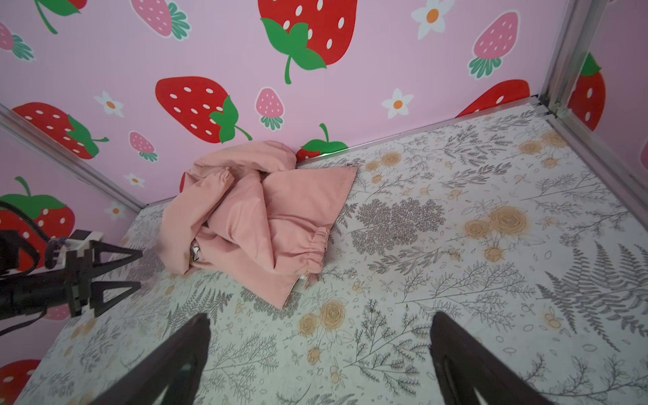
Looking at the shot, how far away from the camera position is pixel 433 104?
0.480 meters

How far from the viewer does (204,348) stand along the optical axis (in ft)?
0.299

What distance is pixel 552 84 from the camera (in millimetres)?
412

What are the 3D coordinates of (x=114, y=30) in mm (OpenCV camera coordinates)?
(-393, -301, 434)

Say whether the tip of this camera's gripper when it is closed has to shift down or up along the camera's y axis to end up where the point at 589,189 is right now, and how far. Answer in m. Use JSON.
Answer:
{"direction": "up", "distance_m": 0.061}

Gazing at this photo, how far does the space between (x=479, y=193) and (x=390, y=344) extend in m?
0.251

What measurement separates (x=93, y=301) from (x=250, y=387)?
344mm

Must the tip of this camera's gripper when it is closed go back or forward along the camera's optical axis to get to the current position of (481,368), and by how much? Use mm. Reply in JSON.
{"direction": "back", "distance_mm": 29}

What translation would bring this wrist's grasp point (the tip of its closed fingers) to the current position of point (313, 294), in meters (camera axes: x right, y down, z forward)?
(-0.011, 0.095, 0.270)

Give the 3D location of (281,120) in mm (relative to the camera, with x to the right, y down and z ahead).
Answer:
(-93, -174, 544)

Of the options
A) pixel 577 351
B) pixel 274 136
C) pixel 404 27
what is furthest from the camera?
pixel 274 136

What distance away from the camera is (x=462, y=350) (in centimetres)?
7.3

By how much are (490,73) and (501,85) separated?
0.117ft

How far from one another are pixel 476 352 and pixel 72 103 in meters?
0.857

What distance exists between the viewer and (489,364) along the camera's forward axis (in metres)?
0.066

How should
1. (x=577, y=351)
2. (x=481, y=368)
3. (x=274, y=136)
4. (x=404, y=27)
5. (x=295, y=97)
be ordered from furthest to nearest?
(x=274, y=136) > (x=295, y=97) > (x=404, y=27) > (x=577, y=351) > (x=481, y=368)

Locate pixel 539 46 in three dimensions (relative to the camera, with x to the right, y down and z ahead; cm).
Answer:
(37.7, -24.4, 39.0)

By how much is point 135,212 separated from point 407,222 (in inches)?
36.55

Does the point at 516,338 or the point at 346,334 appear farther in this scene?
the point at 346,334

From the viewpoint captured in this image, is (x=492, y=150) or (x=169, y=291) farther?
(x=169, y=291)

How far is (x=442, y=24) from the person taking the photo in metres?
0.381

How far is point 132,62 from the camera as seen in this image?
47.6 centimetres

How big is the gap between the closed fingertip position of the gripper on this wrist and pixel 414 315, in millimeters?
252

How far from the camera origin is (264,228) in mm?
390

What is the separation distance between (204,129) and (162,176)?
26.7 cm

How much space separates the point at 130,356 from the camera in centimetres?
43.6

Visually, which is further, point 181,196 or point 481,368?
point 181,196
